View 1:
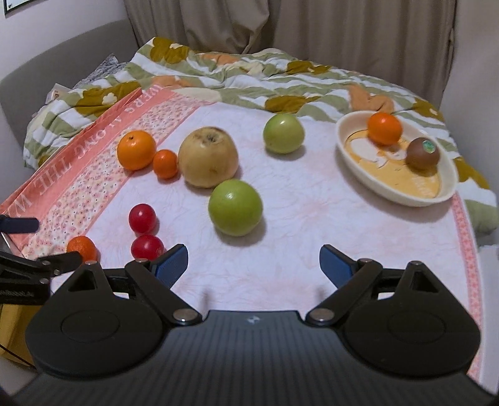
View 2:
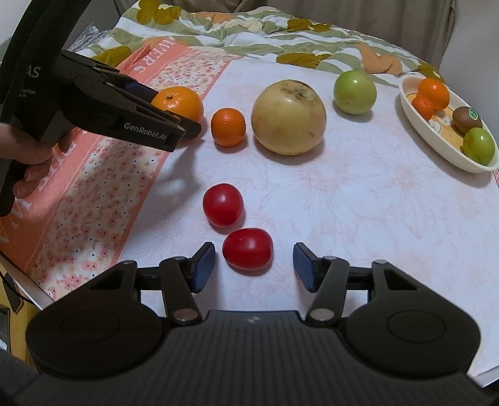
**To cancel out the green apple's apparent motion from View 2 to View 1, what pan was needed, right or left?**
Left

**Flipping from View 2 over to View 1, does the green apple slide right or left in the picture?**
Left

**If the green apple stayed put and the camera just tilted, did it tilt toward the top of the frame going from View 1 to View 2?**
No

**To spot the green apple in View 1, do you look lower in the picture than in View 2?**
Yes

